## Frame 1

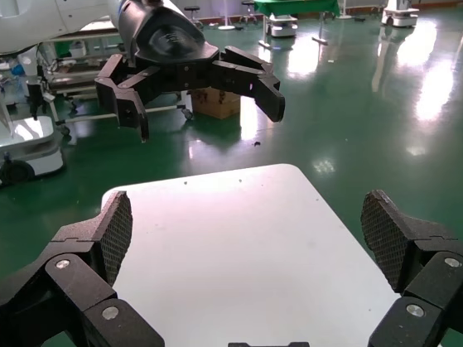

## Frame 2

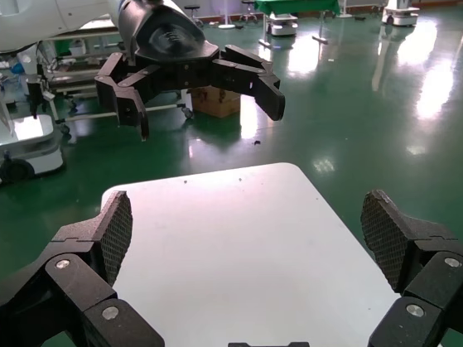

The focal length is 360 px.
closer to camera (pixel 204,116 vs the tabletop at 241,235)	The tabletop at 241,235
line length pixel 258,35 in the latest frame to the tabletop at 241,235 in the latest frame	5.19 m
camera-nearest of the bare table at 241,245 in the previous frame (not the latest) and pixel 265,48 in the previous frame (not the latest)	The bare table at 241,245 in the previous frame (not the latest)
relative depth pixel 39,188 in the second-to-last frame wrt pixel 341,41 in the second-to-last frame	-2.93 m
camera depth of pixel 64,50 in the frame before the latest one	3.42 m
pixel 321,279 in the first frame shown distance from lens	0.71 m
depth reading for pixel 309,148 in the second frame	2.52 m
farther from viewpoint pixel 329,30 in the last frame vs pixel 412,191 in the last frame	Pixel 329,30 in the last frame
